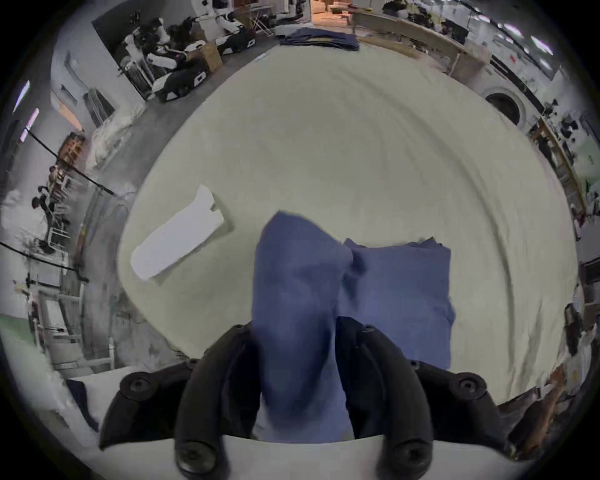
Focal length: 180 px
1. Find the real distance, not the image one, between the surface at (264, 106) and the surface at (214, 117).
0.128 m
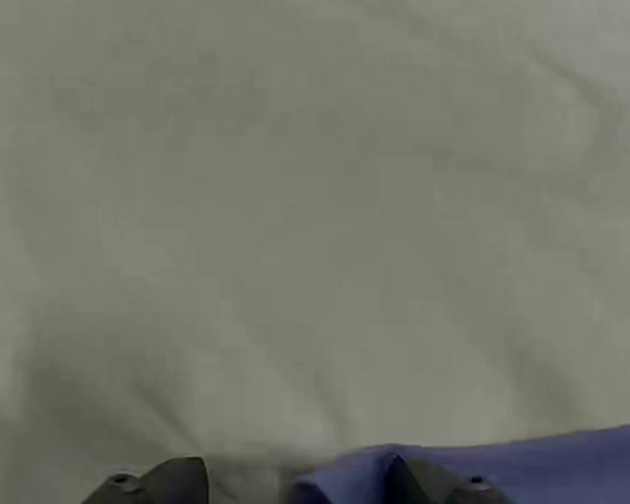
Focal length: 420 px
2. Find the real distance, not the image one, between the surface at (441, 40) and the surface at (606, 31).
0.170 m
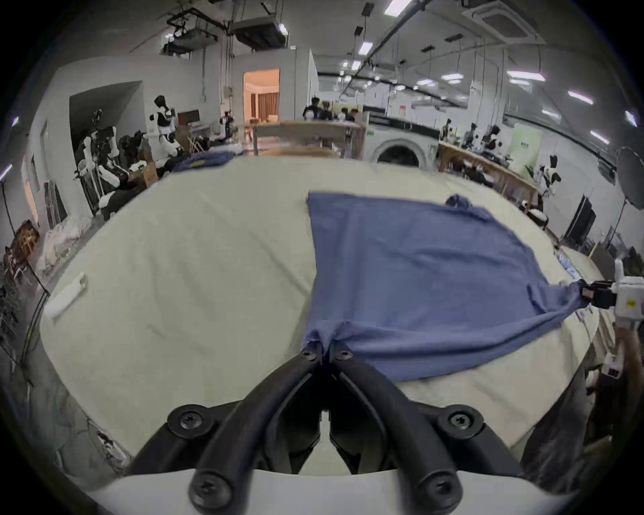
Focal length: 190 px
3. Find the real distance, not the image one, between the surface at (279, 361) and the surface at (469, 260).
0.381 m
